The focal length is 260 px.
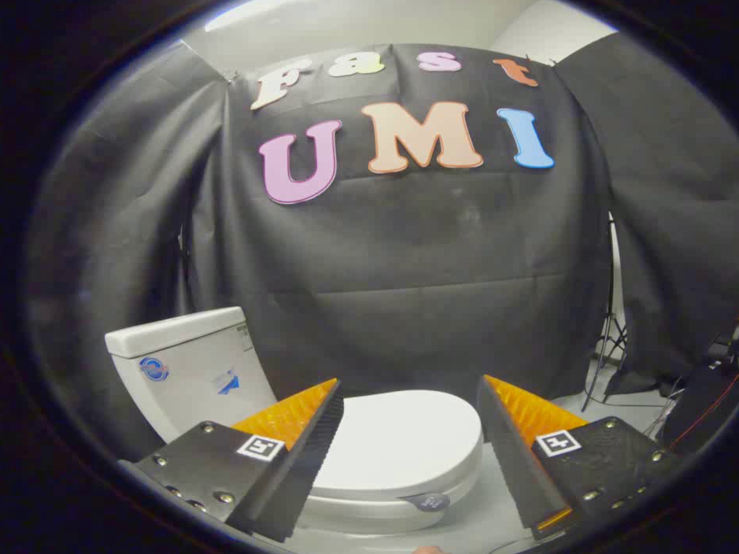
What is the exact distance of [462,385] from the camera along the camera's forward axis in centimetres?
67.0

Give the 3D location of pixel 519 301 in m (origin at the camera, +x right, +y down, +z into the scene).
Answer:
(0.417, 0.079, 0.635)

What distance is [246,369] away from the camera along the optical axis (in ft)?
1.60

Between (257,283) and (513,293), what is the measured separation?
0.79 meters

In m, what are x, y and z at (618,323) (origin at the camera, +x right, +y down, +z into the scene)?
(1.010, 0.217, 0.674)

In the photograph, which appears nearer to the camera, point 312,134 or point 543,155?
point 543,155

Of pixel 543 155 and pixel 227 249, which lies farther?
pixel 227 249

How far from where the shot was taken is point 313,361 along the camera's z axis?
76.9cm

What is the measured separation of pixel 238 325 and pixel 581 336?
99.3 cm

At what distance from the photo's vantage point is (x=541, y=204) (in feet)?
2.04

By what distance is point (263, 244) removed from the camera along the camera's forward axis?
0.80 m

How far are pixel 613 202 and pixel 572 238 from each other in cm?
34.4

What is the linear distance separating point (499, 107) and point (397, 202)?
580mm

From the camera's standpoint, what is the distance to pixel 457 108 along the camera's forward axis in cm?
66.0

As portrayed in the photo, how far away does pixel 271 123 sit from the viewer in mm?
802

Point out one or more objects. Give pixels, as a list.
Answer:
- small dark sticker (427, 501)

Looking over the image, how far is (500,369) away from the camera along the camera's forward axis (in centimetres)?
65.0
